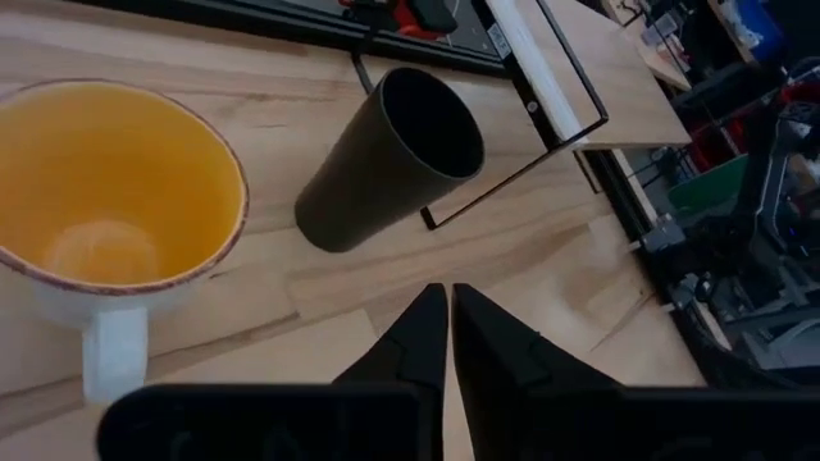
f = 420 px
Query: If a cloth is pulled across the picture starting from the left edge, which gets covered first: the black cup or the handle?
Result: the handle
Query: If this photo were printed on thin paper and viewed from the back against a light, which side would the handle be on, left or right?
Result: right
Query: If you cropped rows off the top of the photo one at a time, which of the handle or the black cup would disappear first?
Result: the black cup
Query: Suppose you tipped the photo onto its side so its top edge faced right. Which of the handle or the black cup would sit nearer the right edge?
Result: the black cup
